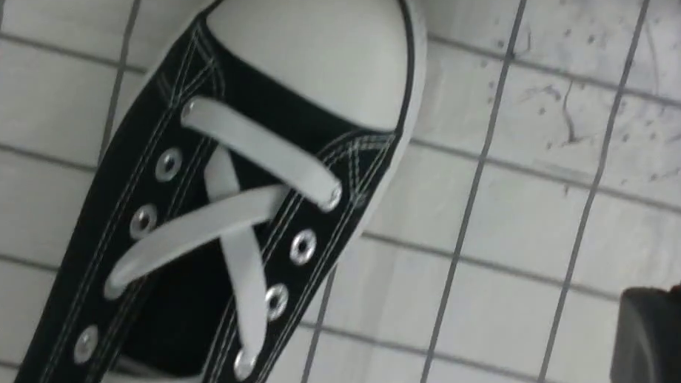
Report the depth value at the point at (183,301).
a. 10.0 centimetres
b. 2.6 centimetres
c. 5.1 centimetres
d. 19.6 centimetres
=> d. 19.6 centimetres
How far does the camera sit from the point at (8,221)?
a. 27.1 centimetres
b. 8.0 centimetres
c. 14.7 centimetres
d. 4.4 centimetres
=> a. 27.1 centimetres
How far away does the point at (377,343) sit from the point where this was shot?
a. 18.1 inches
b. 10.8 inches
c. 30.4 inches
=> b. 10.8 inches
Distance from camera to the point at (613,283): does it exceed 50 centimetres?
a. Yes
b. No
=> b. No
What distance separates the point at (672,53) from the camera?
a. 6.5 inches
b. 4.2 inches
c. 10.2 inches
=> c. 10.2 inches
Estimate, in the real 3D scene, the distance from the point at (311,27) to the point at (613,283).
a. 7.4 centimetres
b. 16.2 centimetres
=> b. 16.2 centimetres
